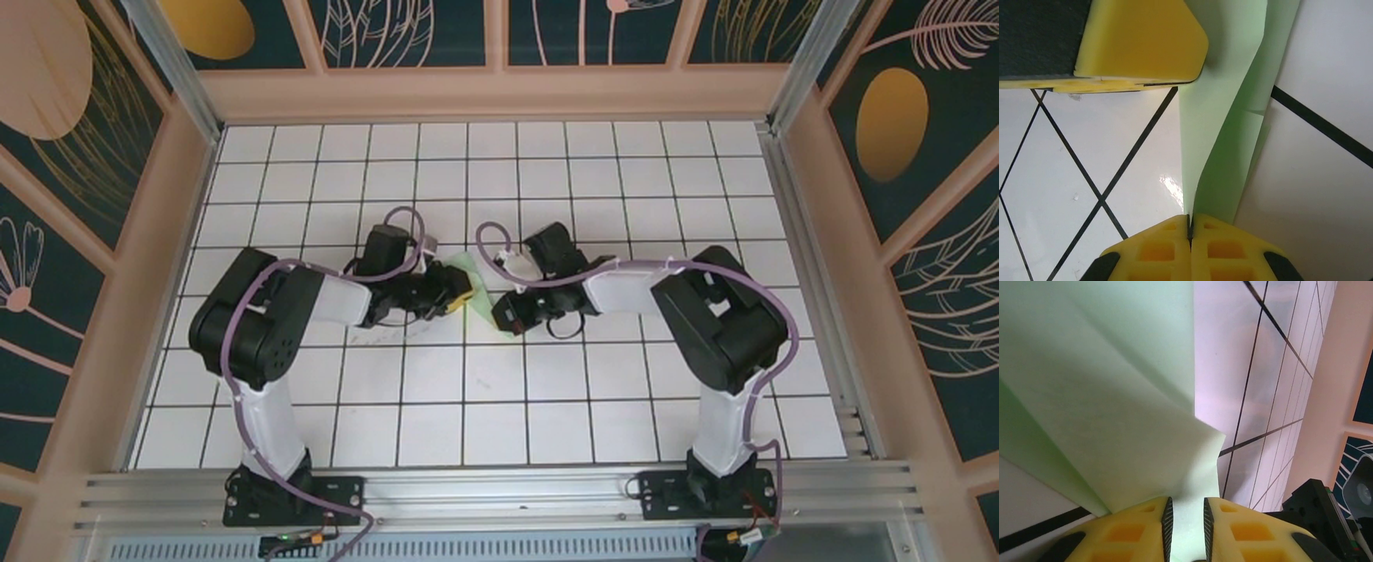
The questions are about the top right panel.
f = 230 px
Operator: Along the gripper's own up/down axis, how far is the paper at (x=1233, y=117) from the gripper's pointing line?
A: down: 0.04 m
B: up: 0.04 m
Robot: B
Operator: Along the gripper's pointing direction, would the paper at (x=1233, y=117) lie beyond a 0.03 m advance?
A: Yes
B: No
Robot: B
